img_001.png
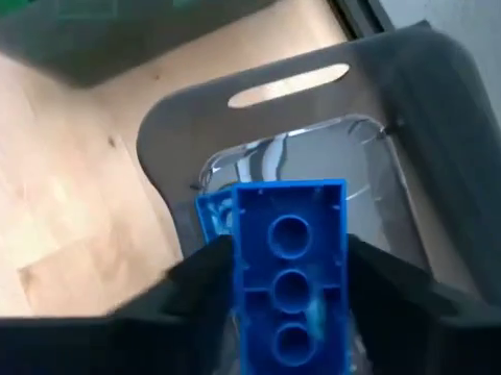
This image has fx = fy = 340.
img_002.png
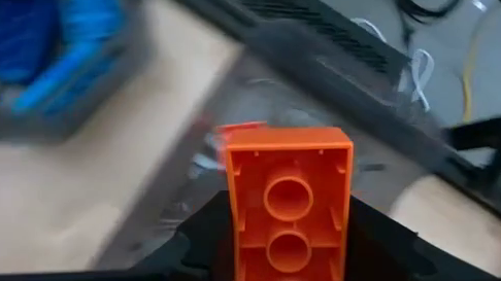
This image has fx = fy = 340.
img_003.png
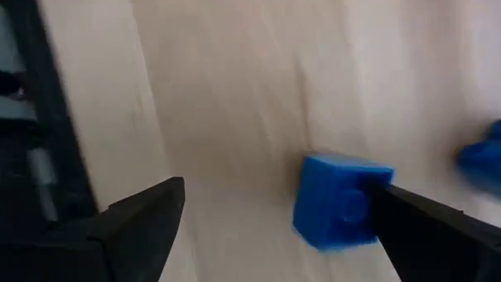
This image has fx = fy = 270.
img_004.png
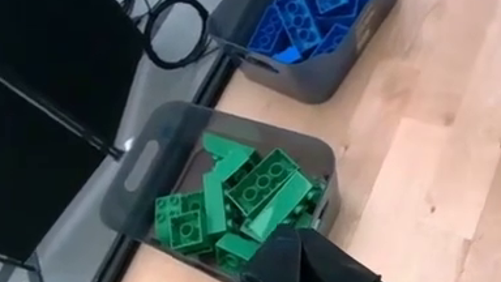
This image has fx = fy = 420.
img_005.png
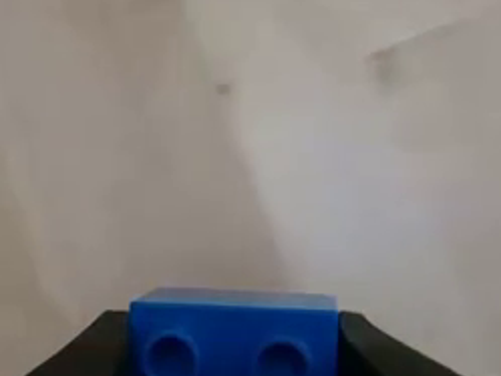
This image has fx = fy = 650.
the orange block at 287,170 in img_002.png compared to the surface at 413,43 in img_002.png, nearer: The orange block at 287,170 in img_002.png.
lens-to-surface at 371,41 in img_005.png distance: 22 centimetres.
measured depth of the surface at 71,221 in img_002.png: 24 centimetres.
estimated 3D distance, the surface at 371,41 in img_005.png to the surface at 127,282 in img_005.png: 11 centimetres.
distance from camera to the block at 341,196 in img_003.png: 10 centimetres.
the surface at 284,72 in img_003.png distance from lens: 12 centimetres.
